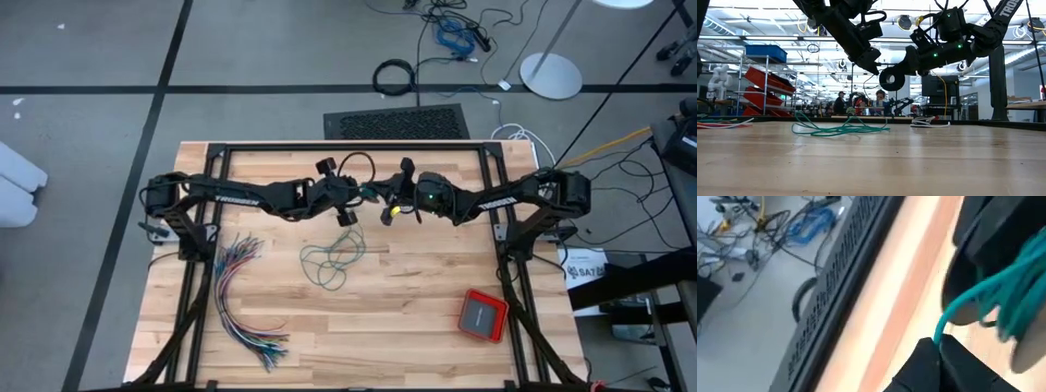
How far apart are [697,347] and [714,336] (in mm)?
157

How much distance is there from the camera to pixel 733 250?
2.392 metres

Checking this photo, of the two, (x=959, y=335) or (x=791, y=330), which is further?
(x=791, y=330)

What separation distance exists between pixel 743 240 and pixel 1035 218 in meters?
2.547

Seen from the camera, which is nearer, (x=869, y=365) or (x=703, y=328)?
(x=869, y=365)

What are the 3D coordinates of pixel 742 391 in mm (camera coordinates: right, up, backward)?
(-625, -478, -1659)

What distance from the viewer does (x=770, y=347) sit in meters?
1.693

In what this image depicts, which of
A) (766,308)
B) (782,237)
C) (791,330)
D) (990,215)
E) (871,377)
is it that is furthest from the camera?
(782,237)

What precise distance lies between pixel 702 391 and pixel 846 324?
71.08 inches

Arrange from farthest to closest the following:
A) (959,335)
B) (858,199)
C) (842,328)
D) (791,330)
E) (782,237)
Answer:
(782,237)
(791,330)
(858,199)
(842,328)
(959,335)

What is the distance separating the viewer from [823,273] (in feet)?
2.422

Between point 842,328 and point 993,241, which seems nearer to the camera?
point 993,241

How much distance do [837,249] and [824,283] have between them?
0.088 metres

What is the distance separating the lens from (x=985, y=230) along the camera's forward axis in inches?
3.87

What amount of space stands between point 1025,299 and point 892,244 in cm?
28.5

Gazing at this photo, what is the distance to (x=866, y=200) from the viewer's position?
777mm

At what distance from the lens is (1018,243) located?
3.93 inches

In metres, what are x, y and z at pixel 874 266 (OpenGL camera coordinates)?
(0.005, 0.032, -0.377)

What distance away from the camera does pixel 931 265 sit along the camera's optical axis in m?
0.329

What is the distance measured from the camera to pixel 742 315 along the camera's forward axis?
198.2 cm

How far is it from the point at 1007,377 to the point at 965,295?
0.519 feet

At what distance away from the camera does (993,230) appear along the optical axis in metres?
0.097

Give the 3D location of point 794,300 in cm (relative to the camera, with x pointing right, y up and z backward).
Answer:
(-39.1, -3.4, -173.0)
